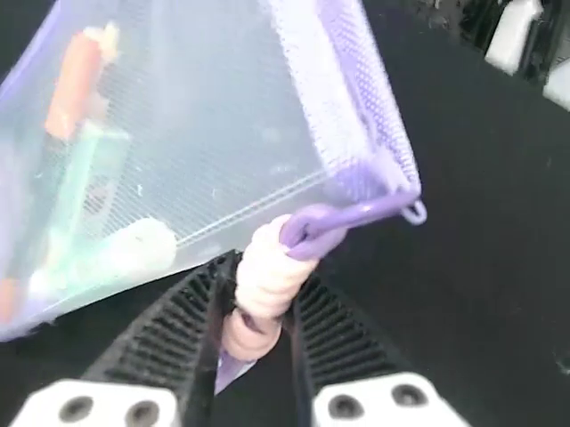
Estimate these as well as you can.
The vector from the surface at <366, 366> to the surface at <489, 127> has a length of 236 mm.
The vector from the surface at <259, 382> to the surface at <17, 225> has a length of 158 mm.
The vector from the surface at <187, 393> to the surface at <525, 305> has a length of 248 mm.
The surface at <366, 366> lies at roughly 88 mm from the camera.
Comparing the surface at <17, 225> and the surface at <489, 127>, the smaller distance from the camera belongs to the surface at <17, 225>.
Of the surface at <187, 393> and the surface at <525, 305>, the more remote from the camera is the surface at <525, 305>.
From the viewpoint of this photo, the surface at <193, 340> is 93 mm away.
